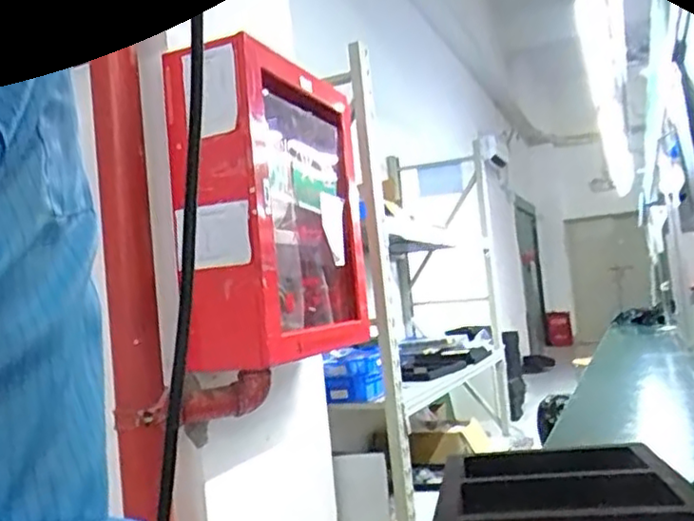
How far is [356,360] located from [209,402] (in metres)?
0.950

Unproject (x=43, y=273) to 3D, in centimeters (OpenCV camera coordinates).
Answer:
(-12.1, 0.5, 26.2)

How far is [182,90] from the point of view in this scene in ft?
4.992

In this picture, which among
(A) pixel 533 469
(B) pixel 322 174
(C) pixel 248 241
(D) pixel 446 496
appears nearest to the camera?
(D) pixel 446 496

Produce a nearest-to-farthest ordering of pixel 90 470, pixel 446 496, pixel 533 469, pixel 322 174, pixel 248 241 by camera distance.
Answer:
1. pixel 90 470
2. pixel 446 496
3. pixel 533 469
4. pixel 248 241
5. pixel 322 174

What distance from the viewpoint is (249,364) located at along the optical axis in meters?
1.538

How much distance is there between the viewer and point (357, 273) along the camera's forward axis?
206.8cm

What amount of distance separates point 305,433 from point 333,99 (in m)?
1.107

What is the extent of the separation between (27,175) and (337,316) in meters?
1.688

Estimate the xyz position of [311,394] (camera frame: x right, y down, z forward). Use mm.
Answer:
(-124, 464, 2294)

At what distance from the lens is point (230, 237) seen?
1.513 metres

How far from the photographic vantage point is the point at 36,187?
257 mm

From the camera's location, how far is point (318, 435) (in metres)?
2.252

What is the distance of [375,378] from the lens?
94.45 inches

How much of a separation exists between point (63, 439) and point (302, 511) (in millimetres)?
2044

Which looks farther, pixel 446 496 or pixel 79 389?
pixel 446 496

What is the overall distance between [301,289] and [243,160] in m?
0.506

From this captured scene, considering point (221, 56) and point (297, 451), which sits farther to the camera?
point (297, 451)

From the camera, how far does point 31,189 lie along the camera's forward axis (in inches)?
10.01

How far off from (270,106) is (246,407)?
0.752 meters

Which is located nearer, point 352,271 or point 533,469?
point 533,469

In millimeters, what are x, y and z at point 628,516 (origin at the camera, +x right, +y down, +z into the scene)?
(223, 203, 523)

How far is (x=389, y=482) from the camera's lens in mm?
2323
